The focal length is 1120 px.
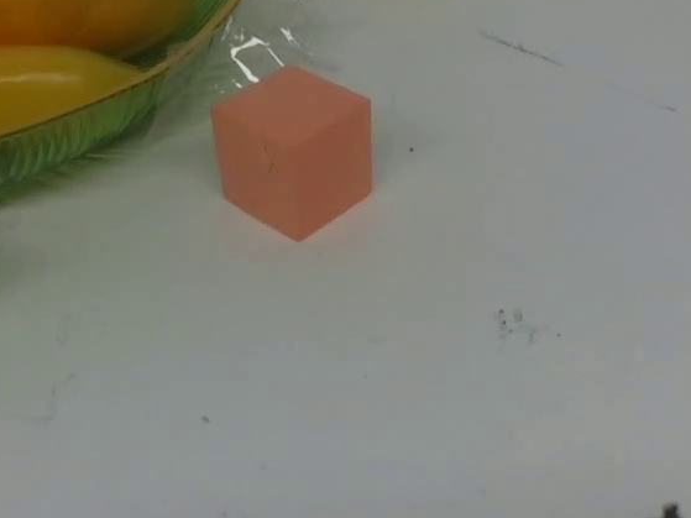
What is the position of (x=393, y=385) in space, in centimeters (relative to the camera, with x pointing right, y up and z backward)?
(1.3, -3.4, -29.9)

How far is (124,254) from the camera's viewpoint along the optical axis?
1.141ft

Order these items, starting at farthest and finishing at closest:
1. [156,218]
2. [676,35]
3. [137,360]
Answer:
[676,35]
[156,218]
[137,360]

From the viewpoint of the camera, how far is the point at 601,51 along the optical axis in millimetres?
421

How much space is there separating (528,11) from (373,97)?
0.269 feet

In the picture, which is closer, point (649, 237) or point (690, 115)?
point (649, 237)

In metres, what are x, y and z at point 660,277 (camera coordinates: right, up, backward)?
(0.091, -0.005, -0.325)

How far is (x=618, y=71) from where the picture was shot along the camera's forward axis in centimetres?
41.0

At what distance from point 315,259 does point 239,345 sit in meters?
0.042

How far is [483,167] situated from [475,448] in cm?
12.0

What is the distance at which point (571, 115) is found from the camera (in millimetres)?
391

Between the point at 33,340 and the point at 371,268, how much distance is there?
10.1cm

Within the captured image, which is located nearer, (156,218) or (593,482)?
(593,482)

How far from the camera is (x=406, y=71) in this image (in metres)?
0.420

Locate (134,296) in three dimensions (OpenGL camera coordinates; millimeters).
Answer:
(-63, -11, -333)

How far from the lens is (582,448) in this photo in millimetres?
279

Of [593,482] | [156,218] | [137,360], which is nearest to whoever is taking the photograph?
[593,482]

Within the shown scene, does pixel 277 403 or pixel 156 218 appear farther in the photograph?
pixel 156 218

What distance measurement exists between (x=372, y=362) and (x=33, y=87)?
0.139 meters

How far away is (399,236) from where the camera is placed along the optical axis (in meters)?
0.347

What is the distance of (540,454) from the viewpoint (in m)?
0.278

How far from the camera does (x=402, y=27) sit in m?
0.444

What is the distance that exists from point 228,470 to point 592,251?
130 millimetres
